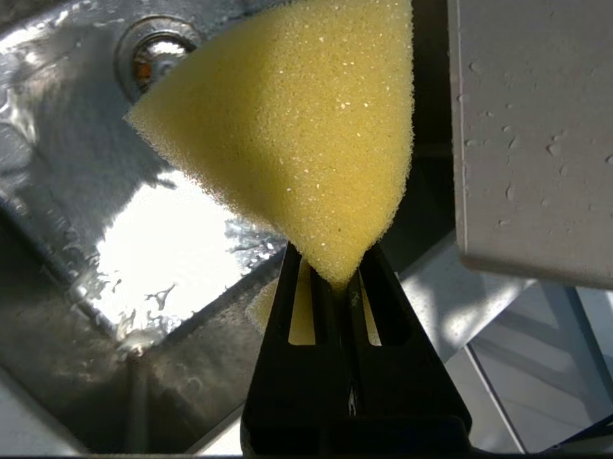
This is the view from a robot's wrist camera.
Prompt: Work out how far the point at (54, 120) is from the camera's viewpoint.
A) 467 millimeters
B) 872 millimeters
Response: A) 467 millimeters

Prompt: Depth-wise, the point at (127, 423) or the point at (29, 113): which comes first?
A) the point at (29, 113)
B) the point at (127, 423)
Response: B) the point at (127, 423)

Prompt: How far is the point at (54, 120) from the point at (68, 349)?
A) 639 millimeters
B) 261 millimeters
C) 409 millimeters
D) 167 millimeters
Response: B) 261 millimeters

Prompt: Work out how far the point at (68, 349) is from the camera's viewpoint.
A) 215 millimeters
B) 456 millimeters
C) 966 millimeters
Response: B) 456 millimeters

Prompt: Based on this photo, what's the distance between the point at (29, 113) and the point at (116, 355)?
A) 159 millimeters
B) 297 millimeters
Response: B) 297 millimeters

